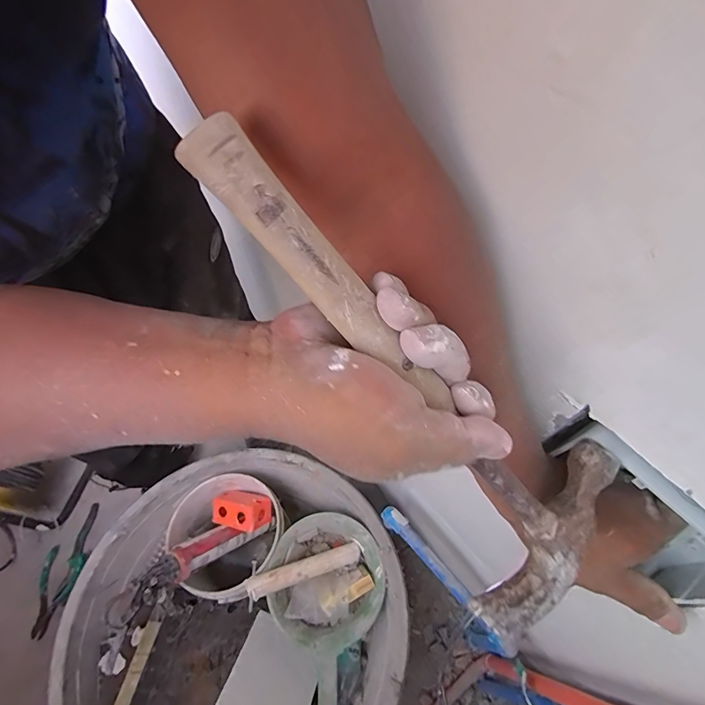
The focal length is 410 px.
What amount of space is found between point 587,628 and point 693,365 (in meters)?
0.380

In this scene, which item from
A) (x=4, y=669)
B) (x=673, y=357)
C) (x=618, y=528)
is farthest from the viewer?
(x=4, y=669)

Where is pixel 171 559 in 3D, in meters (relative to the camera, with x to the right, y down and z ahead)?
(-0.294, 0.337, 0.661)

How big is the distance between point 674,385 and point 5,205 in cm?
35.9

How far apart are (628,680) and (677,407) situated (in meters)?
0.360

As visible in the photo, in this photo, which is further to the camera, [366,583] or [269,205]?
[366,583]

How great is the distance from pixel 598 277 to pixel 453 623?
854 millimetres

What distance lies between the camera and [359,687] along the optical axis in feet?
2.277

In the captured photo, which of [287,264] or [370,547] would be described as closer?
[287,264]

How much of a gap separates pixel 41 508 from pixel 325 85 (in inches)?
44.69

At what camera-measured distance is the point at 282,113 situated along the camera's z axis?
16.6cm

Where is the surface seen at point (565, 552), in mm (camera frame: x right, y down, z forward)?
(113, 106, 216)

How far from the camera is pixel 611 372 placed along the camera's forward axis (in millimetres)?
221

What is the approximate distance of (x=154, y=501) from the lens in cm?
80.6

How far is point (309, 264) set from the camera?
6.31 inches

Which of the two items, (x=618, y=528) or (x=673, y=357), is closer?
(x=673, y=357)

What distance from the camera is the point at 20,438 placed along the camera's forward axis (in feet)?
0.593

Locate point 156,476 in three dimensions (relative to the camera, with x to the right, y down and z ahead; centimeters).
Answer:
(-43.3, 27.3, 89.5)

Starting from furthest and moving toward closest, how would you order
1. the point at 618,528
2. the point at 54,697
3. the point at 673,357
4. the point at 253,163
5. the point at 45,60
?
the point at 54,697
the point at 618,528
the point at 45,60
the point at 673,357
the point at 253,163

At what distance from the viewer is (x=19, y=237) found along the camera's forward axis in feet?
0.794

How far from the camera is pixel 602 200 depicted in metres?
0.169

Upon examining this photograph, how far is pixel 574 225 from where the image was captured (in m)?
0.186

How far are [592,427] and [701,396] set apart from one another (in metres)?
0.069
